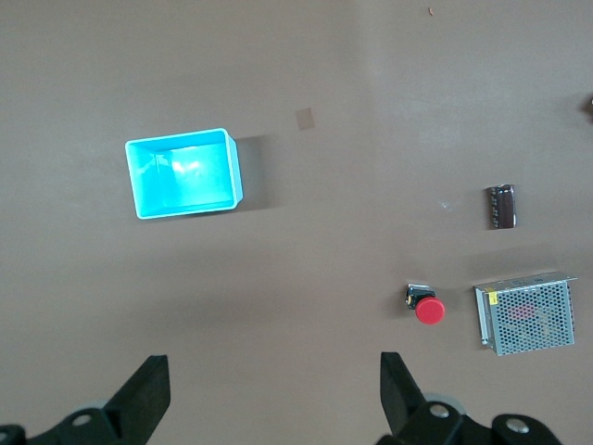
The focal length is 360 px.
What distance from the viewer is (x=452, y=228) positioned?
0.54 meters

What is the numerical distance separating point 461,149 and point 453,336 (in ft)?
0.95

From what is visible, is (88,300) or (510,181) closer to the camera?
(510,181)

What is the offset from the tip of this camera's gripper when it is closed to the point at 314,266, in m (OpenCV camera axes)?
(0.034, 0.001, 0.402)

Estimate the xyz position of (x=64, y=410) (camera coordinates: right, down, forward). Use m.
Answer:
(-0.417, 0.326, 0.632)

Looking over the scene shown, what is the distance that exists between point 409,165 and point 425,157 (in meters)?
0.03

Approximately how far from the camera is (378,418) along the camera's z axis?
0.59 m

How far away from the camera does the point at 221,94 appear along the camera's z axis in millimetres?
543

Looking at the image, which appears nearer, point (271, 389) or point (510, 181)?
point (510, 181)

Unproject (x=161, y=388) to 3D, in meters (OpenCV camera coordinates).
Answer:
(-0.055, 0.065, 0.143)

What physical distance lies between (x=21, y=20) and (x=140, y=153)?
291mm

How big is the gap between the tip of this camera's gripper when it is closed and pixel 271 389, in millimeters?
484

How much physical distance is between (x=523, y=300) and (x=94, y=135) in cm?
69.9

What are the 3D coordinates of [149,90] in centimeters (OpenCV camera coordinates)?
(-23.1, -21.0, 55.0)

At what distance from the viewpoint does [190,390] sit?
0.61 m

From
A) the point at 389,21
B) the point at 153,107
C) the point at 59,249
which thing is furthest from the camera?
the point at 59,249

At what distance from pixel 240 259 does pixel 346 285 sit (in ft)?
0.57

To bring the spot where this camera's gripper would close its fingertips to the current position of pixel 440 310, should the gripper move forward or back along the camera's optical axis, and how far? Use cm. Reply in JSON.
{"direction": "forward", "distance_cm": 32.6}

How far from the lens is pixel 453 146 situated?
52.8 centimetres

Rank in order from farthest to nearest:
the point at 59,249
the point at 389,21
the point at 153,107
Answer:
1. the point at 59,249
2. the point at 153,107
3. the point at 389,21

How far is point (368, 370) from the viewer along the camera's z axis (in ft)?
1.91

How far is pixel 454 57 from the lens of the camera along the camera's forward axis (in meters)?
0.51

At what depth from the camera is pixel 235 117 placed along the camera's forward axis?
54.6cm

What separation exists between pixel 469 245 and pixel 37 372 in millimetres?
759

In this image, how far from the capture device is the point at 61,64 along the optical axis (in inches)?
21.85

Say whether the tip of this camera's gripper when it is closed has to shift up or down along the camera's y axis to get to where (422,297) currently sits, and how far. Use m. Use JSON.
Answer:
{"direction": "down", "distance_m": 0.041}

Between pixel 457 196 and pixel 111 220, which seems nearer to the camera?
pixel 457 196
